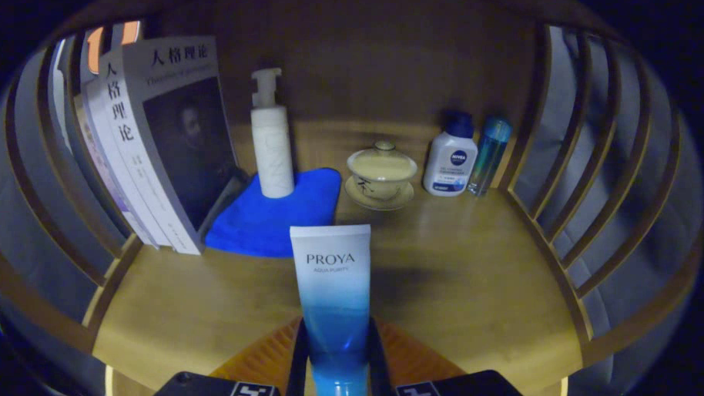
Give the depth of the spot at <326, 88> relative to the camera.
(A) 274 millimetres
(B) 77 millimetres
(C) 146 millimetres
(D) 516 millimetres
(A)
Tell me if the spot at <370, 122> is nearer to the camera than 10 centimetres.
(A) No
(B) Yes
(A)
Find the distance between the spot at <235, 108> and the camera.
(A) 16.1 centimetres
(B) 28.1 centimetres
(B)
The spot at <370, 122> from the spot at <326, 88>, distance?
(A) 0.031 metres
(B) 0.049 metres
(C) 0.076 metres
(C)
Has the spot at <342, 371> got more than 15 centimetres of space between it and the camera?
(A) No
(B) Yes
(A)
